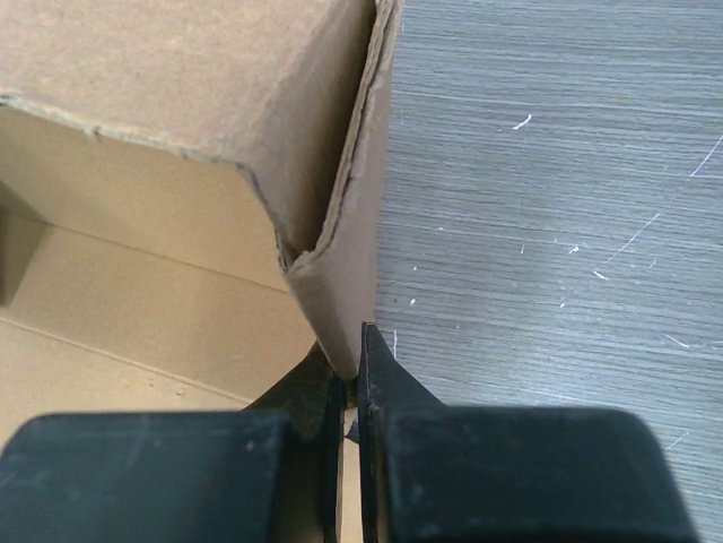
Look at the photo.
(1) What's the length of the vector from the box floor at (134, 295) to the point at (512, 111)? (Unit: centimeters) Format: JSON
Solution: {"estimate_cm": 22.9}
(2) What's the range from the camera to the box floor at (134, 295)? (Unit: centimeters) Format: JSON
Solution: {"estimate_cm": 24.7}
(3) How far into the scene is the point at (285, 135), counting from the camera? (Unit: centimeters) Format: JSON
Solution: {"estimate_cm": 7.4}
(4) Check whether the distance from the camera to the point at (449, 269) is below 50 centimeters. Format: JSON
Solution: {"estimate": true}
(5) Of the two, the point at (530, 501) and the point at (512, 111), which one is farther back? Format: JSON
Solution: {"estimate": "point at (512, 111)"}
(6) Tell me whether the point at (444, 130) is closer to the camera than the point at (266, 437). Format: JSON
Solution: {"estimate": false}
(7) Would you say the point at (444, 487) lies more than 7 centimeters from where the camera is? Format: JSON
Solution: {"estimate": false}
